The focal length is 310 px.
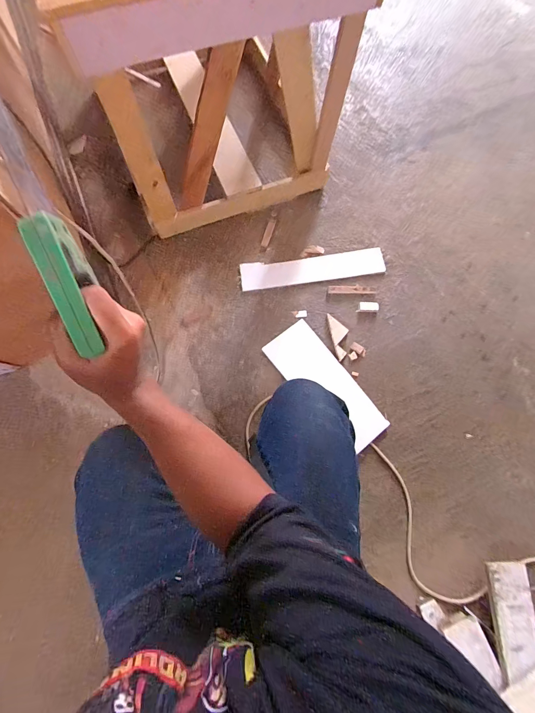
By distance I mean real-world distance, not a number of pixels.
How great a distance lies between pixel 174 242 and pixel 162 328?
0.297 metres

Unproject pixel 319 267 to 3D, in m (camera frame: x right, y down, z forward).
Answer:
(0.167, -0.285, 1.005)

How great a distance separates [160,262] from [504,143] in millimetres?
1230

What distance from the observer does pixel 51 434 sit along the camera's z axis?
0.901 metres

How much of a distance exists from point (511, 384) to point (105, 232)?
1.348m

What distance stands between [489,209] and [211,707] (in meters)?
1.359

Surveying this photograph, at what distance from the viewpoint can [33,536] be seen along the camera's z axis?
823mm

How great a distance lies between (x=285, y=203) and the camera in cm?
106.8

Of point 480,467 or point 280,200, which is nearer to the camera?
point 480,467

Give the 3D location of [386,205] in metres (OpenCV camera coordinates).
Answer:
(0.412, -0.523, 1.089)

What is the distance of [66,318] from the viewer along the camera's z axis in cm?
27.3

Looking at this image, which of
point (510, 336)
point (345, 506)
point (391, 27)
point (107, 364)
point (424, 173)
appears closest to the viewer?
point (107, 364)

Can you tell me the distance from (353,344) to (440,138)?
33.00 inches

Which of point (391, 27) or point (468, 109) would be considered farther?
point (391, 27)

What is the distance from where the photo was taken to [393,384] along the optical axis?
3.068ft

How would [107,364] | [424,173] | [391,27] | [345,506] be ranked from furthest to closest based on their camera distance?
[391,27] > [424,173] > [345,506] > [107,364]

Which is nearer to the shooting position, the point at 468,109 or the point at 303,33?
the point at 303,33

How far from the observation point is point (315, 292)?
3.300ft

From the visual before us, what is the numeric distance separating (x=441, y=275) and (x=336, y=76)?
2.044 feet

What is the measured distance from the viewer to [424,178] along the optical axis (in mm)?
1106

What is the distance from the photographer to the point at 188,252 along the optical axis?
1.028 metres

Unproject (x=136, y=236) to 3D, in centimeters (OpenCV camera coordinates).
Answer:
(-42.4, -39.1, 101.9)

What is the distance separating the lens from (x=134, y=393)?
0.343 metres
